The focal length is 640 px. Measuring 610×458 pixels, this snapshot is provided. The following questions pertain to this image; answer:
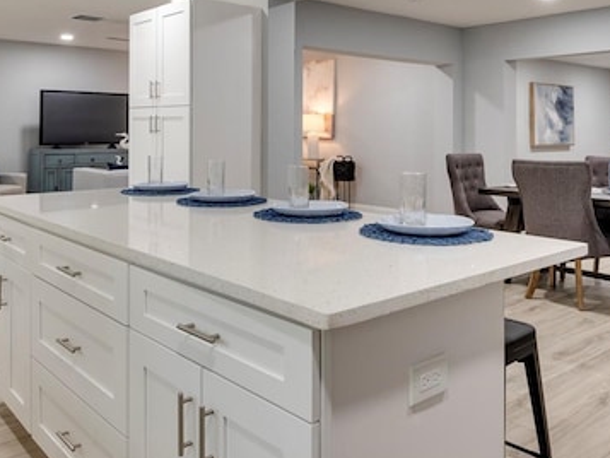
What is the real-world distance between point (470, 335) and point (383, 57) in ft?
17.9

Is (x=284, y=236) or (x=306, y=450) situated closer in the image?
(x=306, y=450)

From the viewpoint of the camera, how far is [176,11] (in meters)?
4.43

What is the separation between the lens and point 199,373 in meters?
1.29

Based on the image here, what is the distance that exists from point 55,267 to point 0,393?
2.77 feet

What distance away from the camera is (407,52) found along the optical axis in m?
6.58

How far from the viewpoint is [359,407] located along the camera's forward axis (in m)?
1.12

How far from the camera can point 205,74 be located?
446cm

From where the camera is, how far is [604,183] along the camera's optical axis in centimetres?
641

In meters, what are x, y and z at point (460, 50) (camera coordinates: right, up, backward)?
(1.74, 2.01, -7.23)

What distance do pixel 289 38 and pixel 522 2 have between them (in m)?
2.50

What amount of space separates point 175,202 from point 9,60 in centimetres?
735

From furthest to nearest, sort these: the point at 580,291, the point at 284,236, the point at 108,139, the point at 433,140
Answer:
1. the point at 108,139
2. the point at 433,140
3. the point at 580,291
4. the point at 284,236

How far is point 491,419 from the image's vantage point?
56.3 inches

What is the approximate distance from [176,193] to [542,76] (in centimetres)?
688

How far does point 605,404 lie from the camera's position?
2.75 meters

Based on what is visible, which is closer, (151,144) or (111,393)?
(111,393)

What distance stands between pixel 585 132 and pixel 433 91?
124 inches

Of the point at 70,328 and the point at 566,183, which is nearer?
the point at 70,328

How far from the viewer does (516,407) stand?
267 centimetres

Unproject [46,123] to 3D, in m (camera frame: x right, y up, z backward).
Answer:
(-3.58, 1.46, -8.71)

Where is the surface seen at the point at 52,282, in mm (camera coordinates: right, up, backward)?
(-766, -162, -1921)

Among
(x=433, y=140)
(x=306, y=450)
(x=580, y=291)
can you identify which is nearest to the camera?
(x=306, y=450)
